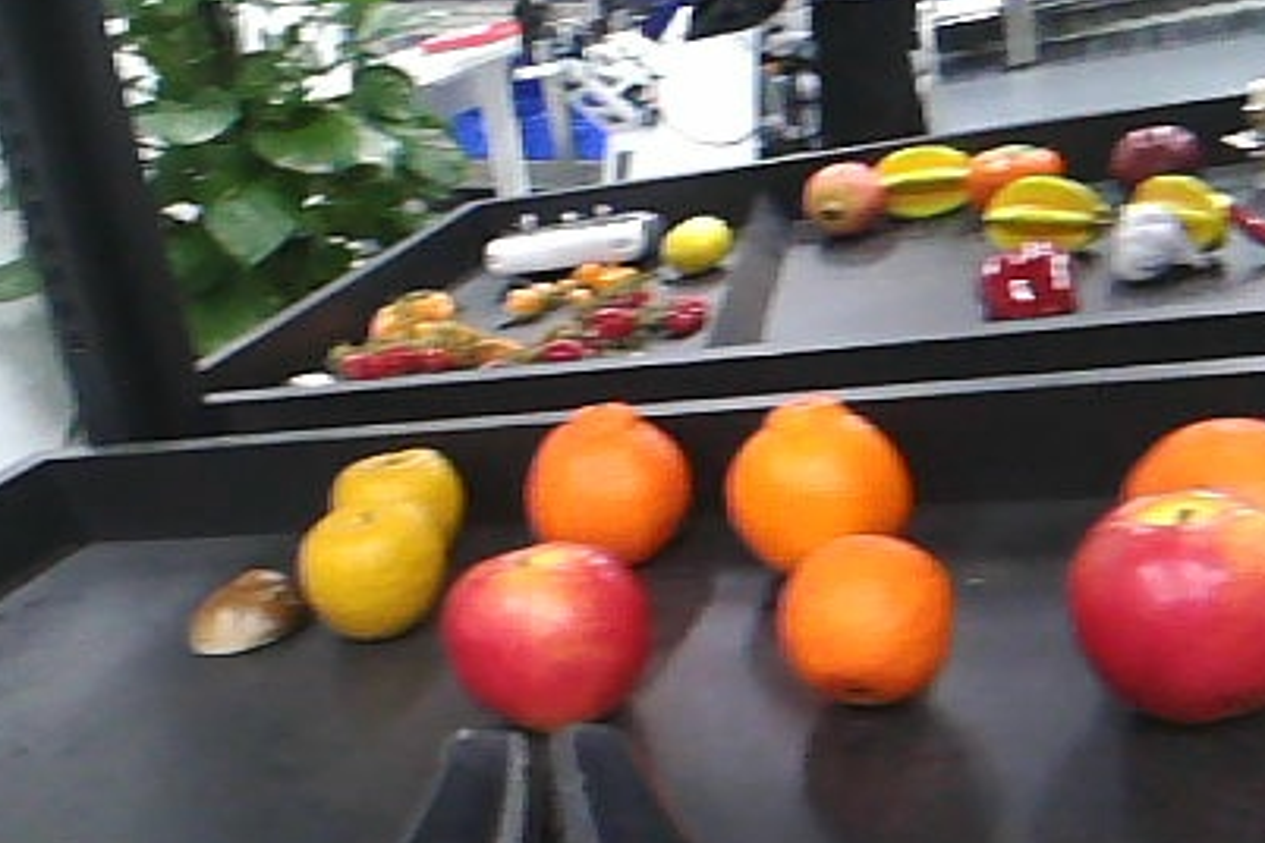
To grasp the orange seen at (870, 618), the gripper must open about 7.5 cm.
